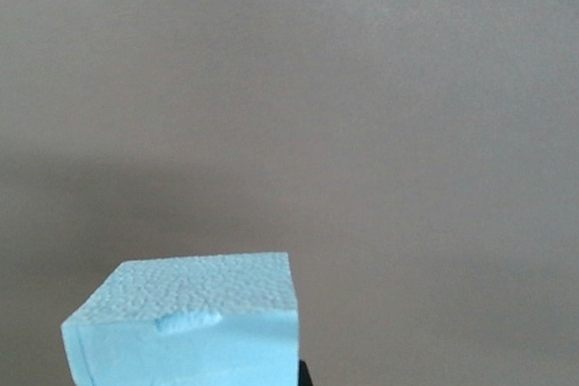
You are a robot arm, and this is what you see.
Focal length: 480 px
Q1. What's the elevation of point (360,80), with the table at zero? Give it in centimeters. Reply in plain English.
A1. Relative to the table, the height of point (360,80) is 0.0 centimetres.

